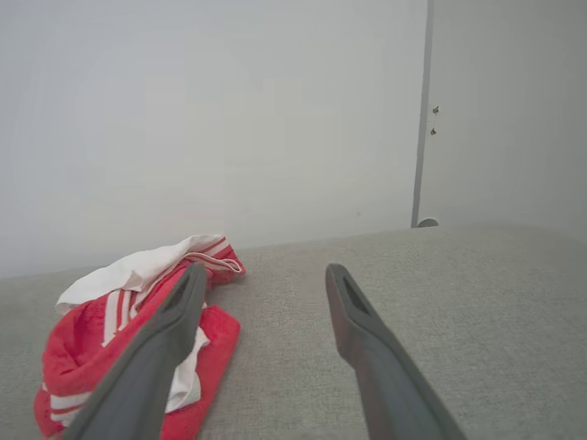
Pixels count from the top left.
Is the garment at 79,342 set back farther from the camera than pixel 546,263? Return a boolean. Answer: false
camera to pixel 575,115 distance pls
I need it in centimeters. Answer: It's about 58.9 centimeters away.
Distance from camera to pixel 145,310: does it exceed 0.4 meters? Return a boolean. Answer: false
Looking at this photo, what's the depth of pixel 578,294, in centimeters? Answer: Close to 27.4 centimeters.
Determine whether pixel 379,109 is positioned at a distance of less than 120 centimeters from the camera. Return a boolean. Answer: true
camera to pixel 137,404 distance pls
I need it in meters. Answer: About 0.056 meters.
